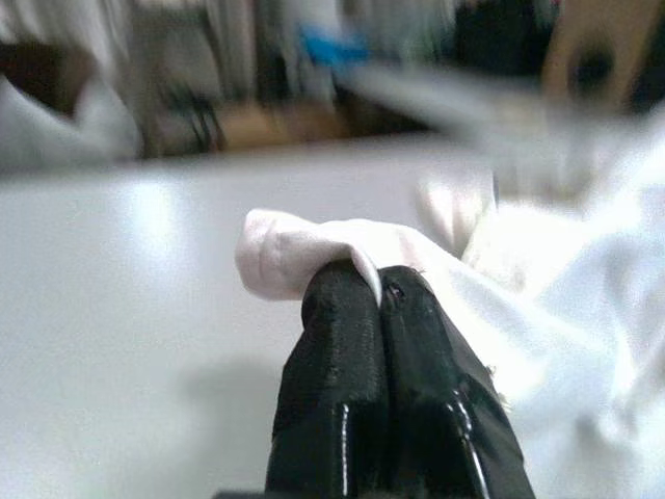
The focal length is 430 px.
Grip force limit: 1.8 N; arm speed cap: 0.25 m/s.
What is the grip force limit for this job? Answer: 1.8 N
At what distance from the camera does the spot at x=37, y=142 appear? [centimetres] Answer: It's roughly 88.1cm from the lens.
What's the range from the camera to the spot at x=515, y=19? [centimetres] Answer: Close to 98.2cm.
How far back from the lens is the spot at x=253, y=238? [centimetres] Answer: I'd estimate 10.3cm.
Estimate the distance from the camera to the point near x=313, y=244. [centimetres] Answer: Its depth is about 9.1cm.
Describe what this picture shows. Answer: A black gripper pinches the edge of a piece of white fabric over a pale, shiny tabletop, with a blurry, cluttered room behind it.
